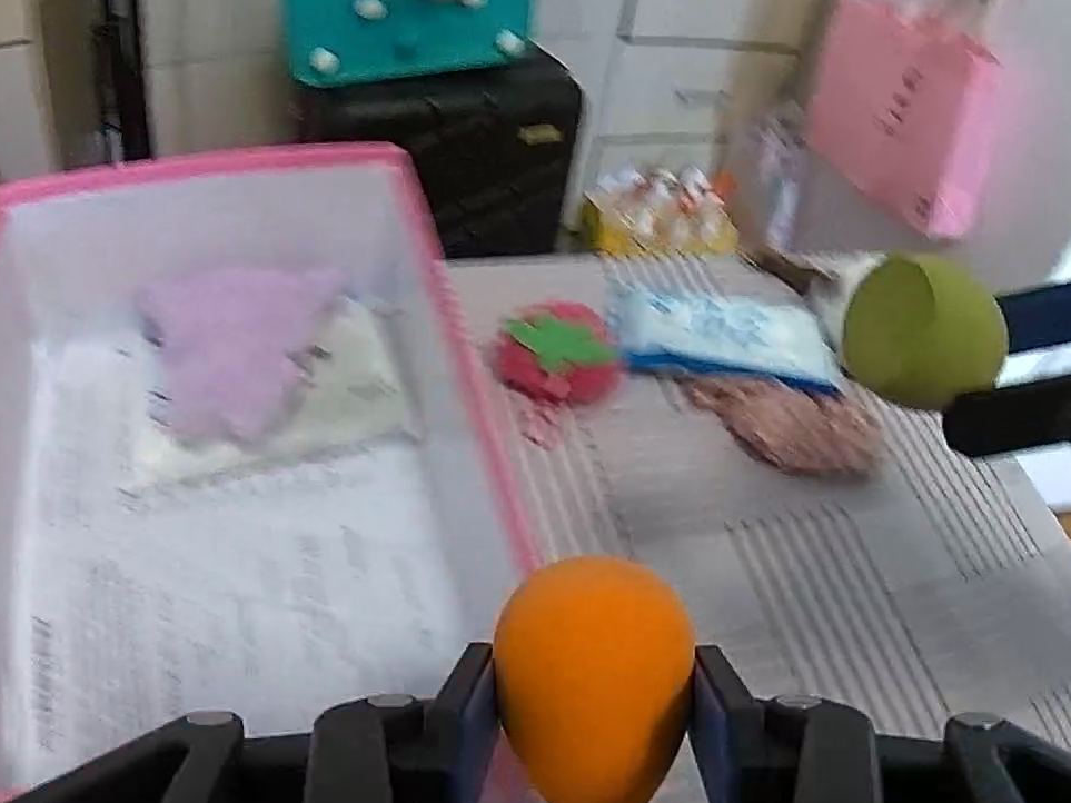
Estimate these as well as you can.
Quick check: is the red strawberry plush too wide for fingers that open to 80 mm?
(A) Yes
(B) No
B
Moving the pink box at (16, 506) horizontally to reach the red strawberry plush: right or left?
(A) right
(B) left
A
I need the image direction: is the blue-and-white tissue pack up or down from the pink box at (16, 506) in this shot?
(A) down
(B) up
B
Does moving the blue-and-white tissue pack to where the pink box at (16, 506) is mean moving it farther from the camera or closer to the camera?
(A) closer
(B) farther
A
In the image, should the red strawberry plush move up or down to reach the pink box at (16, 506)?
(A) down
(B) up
A
